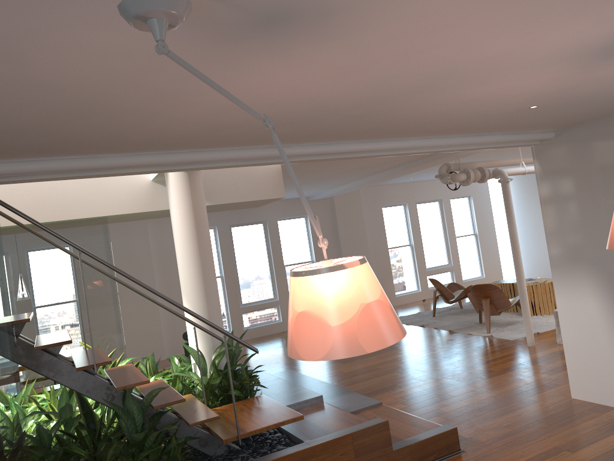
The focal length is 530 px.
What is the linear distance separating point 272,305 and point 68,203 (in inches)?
250

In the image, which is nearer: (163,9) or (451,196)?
(163,9)

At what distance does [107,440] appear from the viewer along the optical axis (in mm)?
3274

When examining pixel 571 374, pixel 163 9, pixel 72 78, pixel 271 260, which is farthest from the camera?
pixel 271 260

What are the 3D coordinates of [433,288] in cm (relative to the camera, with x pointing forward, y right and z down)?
(1284, 306, 140)

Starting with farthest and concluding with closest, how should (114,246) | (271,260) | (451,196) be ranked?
(451,196)
(271,260)
(114,246)

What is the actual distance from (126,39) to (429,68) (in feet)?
4.15

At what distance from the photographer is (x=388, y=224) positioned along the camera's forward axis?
493 inches

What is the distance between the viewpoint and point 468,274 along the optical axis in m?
13.4

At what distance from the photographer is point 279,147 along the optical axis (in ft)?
4.75

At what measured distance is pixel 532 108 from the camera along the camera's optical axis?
346cm

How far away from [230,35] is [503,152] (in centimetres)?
865

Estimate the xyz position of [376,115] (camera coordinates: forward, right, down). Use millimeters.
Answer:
(2966, 386, -641)

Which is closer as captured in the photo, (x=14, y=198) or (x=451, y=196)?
(x=14, y=198)

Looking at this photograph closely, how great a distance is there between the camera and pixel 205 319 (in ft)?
11.2

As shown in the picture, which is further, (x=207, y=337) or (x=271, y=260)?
(x=271, y=260)

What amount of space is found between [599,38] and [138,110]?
192 centimetres

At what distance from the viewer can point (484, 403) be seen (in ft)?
16.1

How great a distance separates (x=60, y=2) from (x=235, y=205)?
489 cm

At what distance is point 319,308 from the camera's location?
1428 mm

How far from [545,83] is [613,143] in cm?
171

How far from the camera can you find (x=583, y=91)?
3158 millimetres

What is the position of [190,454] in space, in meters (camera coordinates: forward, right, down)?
(3.73, -0.81, 1.57)
